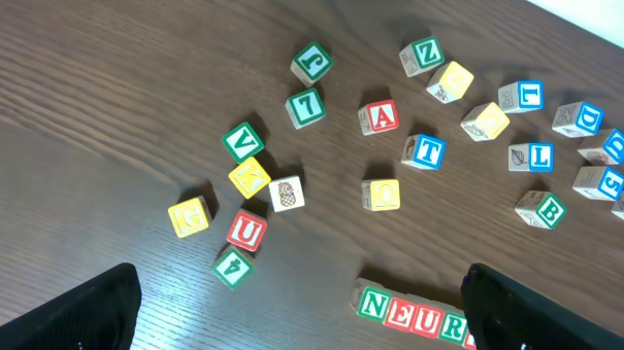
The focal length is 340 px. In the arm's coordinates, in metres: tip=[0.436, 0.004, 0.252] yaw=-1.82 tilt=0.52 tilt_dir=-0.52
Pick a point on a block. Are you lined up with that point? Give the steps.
Block: at (579, 116)
Where the gripper would land: (259, 208)
Offset right in the picture ~ 0.350 m
Offset up in the picture ~ 0.101 m
Picture right, in the arm's axes = (cos(yaw), sin(yaw)) = (cos(-1.82), sin(-1.82)) = (-0.247, -0.969)
Picture up, in the arm's axes = (-sin(yaw), cos(yaw)) = (0.969, -0.247)
Move = offset right * picture right + offset up * picture up = 0.350 * (-0.247, -0.969) + 0.101 * (0.969, -0.247) = (0.011, -0.364) m
Target = tip + move = (0.436, 0.004) + (0.011, -0.364) = (0.447, -0.360) m
Distance to move = sqrt(0.011**2 + (-0.364)**2) = 0.364 m
Lined up (within 0.02 m)? 0.364 >= 0.02, so no
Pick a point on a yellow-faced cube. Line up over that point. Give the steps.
Yellow-faced cube: at (249, 176)
Where the gripper would land: (259, 208)
Offset right in the picture ~ -0.012 m
Offset up in the picture ~ 0.033 m
Picture right, in the arm's axes = (cos(yaw), sin(yaw)) = (cos(-1.82), sin(-1.82)) = (-0.247, -0.969)
Picture up, in the arm's axes = (-sin(yaw), cos(yaw)) = (0.969, -0.247)
Move = offset right * picture right + offset up * picture up = -0.012 * (-0.247, -0.969) + 0.033 * (0.969, -0.247) = (0.035, 0.003) m
Target = tip + move = (0.436, 0.004) + (0.035, 0.003) = (0.471, 0.007) m
Distance to move = sqrt(0.035**2 + 0.003**2) = 0.035 m
Lined up to begin with (within 0.02 m)? 0.035 >= 0.02, so no
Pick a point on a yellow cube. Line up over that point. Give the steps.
Yellow cube: at (189, 212)
Where the gripper would land: (259, 208)
Offset right in the picture ~ -0.066 m
Offset up in the picture ~ -0.001 m
Picture right, in the arm's axes = (cos(yaw), sin(yaw)) = (cos(-1.82), sin(-1.82)) = (-0.247, -0.969)
Picture up, in the arm's axes = (-sin(yaw), cos(yaw)) = (0.969, -0.247)
Move = offset right * picture right + offset up * picture up = -0.066 * (-0.247, -0.969) + (-0.001) * (0.969, -0.247) = (0.015, 0.064) m
Target = tip + move = (0.436, 0.004) + (0.015, 0.064) = (0.451, 0.068) m
Distance to move = sqrt(0.015**2 + 0.064**2) = 0.066 m
Lined up to begin with (within 0.02 m)? 0.066 >= 0.02, so no
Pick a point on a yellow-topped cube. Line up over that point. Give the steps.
Yellow-topped cube: at (451, 81)
Where the gripper would land: (259, 208)
Offset right in the picture ~ 0.197 m
Offset up in the picture ~ 0.134 m
Picture right, in the arm's axes = (cos(yaw), sin(yaw)) = (cos(-1.82), sin(-1.82)) = (-0.247, -0.969)
Picture up, in the arm's axes = (-sin(yaw), cos(yaw)) = (0.969, -0.247)
Move = offset right * picture right + offset up * picture up = 0.197 * (-0.247, -0.969) + 0.134 * (0.969, -0.247) = (0.081, -0.224) m
Target = tip + move = (0.436, 0.004) + (0.081, -0.224) = (0.517, -0.220) m
Distance to move = sqrt(0.081**2 + (-0.224)**2) = 0.238 m
Lined up to begin with (within 0.02 m)? 0.238 >= 0.02, so no
